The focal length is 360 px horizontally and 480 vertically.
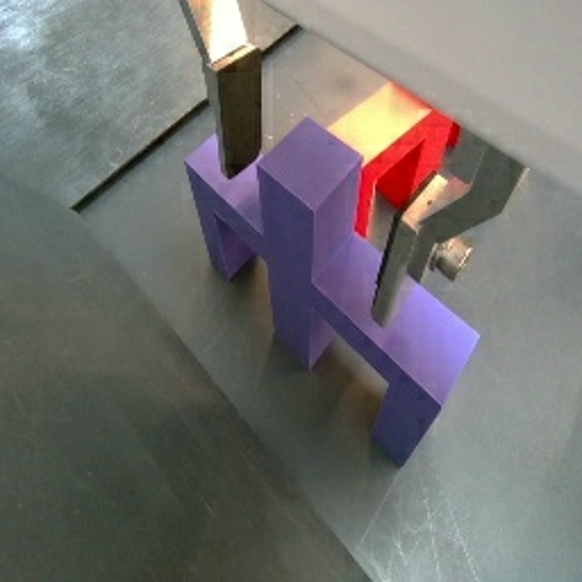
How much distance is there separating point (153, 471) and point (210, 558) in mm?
33

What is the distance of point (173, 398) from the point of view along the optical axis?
0.567ft

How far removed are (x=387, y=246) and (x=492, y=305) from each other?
0.14 metres

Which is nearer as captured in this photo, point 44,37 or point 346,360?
point 346,360

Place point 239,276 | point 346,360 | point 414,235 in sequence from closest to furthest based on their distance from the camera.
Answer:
point 414,235 → point 346,360 → point 239,276

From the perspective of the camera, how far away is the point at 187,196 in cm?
27.7

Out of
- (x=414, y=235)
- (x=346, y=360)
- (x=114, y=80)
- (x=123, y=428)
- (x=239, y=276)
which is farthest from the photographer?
(x=114, y=80)

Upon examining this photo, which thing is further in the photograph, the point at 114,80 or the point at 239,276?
the point at 114,80

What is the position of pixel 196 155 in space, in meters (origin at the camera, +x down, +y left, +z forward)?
(-0.057, 0.048, 0.195)

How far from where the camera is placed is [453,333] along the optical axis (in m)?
0.14

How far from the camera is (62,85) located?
0.868ft

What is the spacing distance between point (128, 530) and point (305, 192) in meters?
0.11

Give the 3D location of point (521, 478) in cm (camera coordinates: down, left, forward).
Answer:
(7.1, -12.2, 18.0)

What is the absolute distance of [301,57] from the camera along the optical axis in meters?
0.35

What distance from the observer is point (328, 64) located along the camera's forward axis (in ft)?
1.13

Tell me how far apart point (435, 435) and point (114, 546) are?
0.16 m

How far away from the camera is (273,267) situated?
0.18 meters

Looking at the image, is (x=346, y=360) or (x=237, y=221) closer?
(x=237, y=221)

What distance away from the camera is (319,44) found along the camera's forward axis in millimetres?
359

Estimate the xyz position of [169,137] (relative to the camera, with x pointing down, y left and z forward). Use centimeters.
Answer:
(-10.2, 10.0, 30.7)

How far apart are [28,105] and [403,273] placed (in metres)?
0.28

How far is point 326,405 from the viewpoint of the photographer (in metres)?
0.20

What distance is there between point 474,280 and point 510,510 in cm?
10.5
